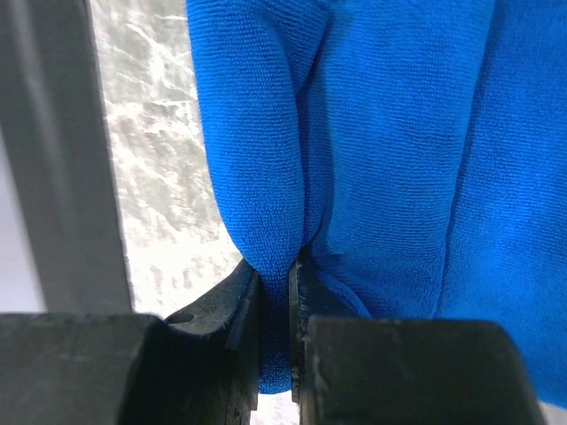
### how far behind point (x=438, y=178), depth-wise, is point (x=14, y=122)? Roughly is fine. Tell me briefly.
by 14 cm

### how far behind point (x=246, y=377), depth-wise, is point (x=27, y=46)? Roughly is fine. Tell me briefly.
by 14 cm

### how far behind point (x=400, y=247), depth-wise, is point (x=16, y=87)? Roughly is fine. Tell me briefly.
by 12 cm

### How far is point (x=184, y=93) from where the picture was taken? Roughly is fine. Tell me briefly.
Around 18 cm.

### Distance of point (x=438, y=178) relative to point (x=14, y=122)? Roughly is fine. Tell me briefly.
~29 cm

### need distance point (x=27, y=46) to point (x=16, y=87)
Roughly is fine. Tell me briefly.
Close to 3 cm.

